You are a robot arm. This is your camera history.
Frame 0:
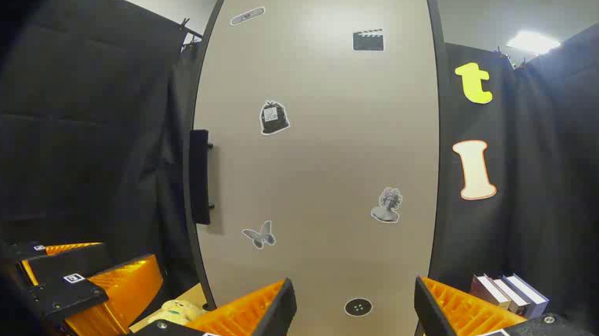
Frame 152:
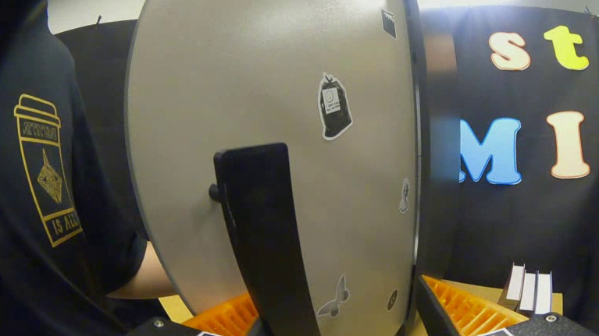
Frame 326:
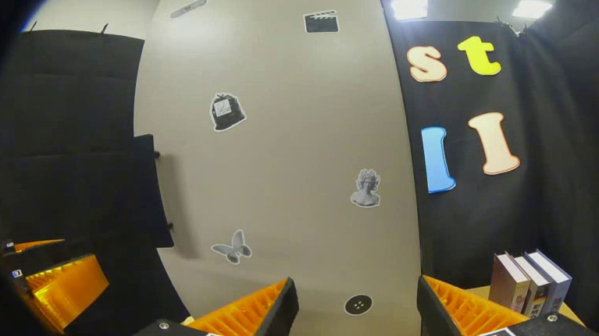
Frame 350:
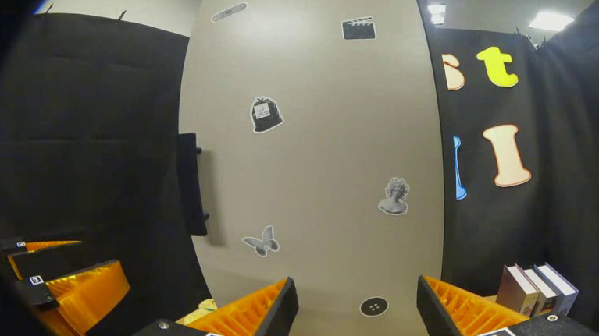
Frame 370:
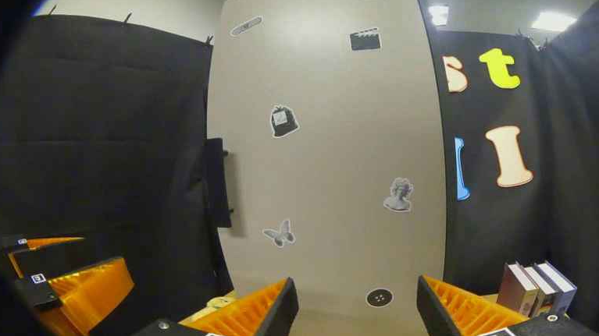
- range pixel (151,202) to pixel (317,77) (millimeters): 711
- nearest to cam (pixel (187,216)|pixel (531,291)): pixel (531,291)
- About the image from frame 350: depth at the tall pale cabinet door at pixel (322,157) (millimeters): 294
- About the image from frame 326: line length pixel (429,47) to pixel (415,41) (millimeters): 83
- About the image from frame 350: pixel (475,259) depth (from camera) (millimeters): 768
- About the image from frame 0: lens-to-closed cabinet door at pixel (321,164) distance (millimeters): 323
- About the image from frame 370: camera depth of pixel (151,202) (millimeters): 718
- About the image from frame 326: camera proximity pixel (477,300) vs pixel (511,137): pixel (477,300)
